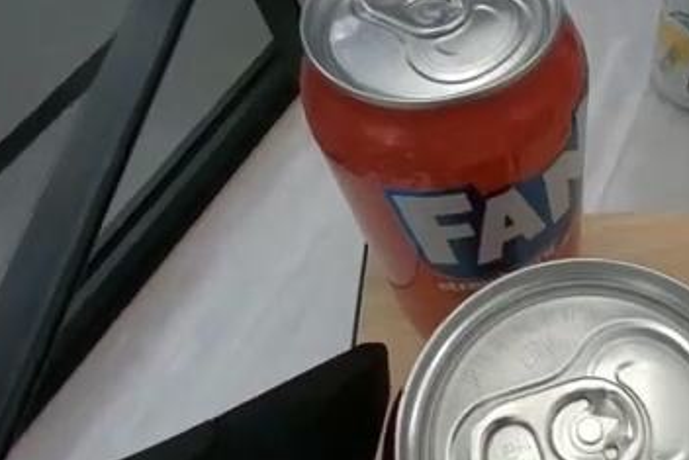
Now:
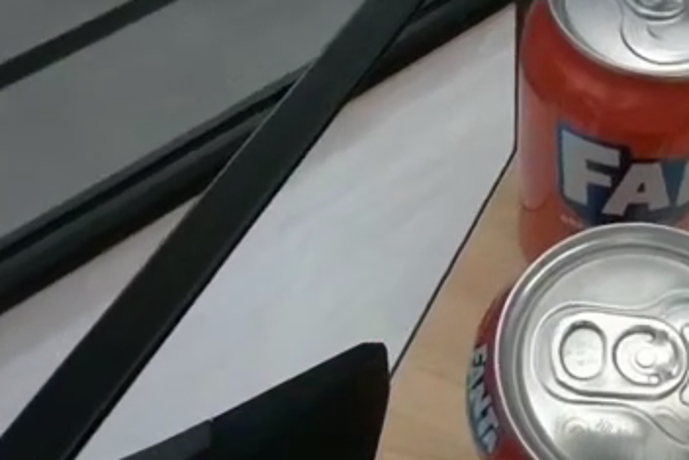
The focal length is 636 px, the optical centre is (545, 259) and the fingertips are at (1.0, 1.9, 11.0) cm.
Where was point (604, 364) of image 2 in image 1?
out of view
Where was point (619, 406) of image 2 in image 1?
out of view
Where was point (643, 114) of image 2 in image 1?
[471, 143]
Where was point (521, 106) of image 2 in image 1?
[343, 186]
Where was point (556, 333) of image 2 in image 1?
[473, 448]
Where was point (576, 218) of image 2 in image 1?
[455, 280]
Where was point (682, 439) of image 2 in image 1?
out of view
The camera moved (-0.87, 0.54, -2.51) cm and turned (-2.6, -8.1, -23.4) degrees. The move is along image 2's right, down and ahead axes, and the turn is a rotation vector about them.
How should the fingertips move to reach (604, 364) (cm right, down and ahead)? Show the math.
Same point in image 1: out of view, so can't triangulate
Depth ≈ 11.4 cm
Right of the camera = (x − centre x) × depth ÷ focal length = (604 − 545) × 11.4 ÷ 636 = 1.1 cm
Down from the camera = (y − centre y) × depth ÷ focal length = (364 − 259) × 11.4 ÷ 636 = 1.9 cm
Offset = (right, down, depth) − fingertips = (1.1, 1.9, 11.4) − (1.0, 1.9, 11.0) = (0.1, 0.0, 0.4) cm
If I closed now, would that point be between the fingertips? yes
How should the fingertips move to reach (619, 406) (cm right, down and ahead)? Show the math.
Same point in image 1: out of view, so can't triangulate
Depth ≈ 11.1 cm
Right of the camera = (x − centre x) × depth ÷ focal length = (619 − 545) × 11.1 ÷ 636 = 1.3 cm
Down from the camera = (y − centre y) × depth ÷ focal length = (406 − 259) × 11.1 ÷ 636 = 2.6 cm
Offset = (right, down, depth) − fingertips = (1.3, 2.6, 11.1) − (1.0, 1.9, 11.0) = (0.3, 0.7, 0.1) cm
If I closed now, would that point be between the fingertips? yes
